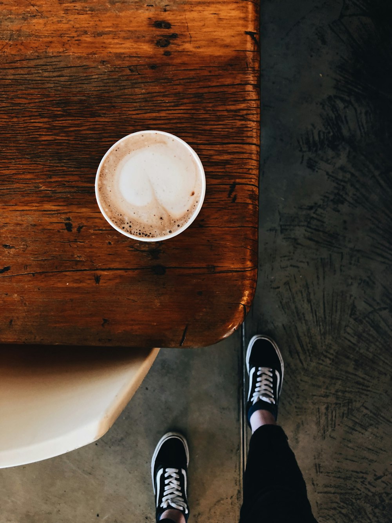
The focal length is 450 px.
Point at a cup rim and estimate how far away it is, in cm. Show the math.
Location: (195, 210)
Endpoints: (118, 230), (189, 144)
Span in pixels = √((189 − 118)² + (230 − 144)²) = 112 px
Real span ≈ 8.7 cm
Distance from the camera = focal length × real span ÷ span in pixels = 450 × 8.7 ÷ 112 = 35.0 cm
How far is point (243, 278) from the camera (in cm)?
36.9
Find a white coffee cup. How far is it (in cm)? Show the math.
Location: (150, 185)
Endpoints: (120, 232), (180, 138)
Span in pixels = √((180 − 120)² + (232 − 138)²) = 112 px
Real span ≈ 8.7 cm
Distance from the camera = focal length × real span ÷ span in pixels = 450 × 8.7 ÷ 112 = 35.0 cm
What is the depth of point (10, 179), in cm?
37.4
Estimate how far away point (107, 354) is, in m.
0.427
